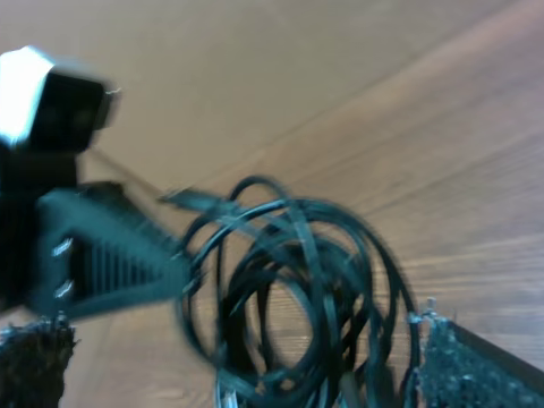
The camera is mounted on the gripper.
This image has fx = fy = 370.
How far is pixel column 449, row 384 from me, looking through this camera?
8.7 cm

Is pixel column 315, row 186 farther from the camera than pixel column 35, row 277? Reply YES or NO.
YES

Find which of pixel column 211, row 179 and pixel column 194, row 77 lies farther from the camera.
pixel column 211, row 179

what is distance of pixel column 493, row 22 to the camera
54.2 cm

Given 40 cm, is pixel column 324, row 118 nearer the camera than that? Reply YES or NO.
NO

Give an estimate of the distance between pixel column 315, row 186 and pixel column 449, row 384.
55.4 cm

